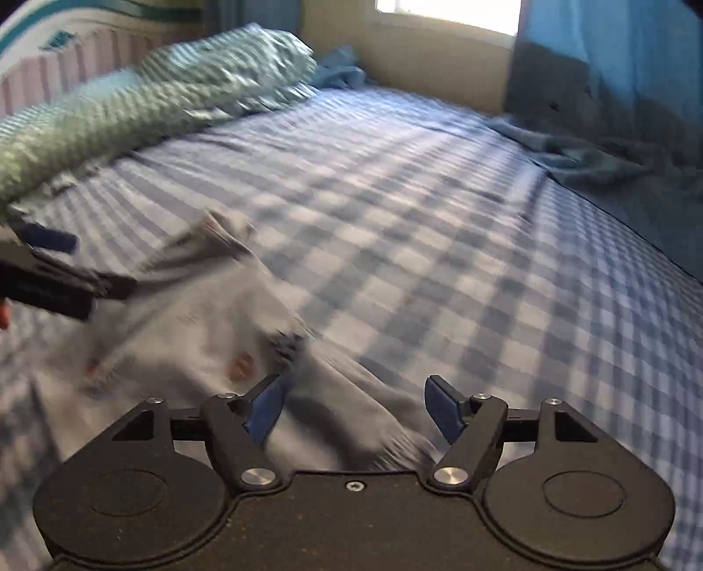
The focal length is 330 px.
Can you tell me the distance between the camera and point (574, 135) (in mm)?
688

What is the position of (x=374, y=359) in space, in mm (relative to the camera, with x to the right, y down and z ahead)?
(12, 39, 223)

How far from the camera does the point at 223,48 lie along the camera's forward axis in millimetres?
553

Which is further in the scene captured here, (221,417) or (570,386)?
(570,386)

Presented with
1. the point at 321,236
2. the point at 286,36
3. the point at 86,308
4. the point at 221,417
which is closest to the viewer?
the point at 221,417

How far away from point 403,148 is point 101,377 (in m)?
0.52

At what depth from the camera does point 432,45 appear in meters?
0.77

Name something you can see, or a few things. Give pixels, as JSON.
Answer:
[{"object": "curtain", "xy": [615, 66]}]

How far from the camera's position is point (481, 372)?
22.0cm

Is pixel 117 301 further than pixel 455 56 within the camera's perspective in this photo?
No

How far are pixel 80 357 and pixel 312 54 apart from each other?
4.098 ft

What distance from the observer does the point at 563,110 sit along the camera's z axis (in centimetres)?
68.9

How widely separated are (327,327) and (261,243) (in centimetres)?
11.7

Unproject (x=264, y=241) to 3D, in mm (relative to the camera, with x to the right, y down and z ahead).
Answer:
(-87, -59, 300)

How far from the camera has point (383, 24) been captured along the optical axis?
787 millimetres

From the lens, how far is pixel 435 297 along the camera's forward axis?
0.27m

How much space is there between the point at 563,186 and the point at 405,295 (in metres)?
0.47

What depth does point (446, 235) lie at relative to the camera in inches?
13.09
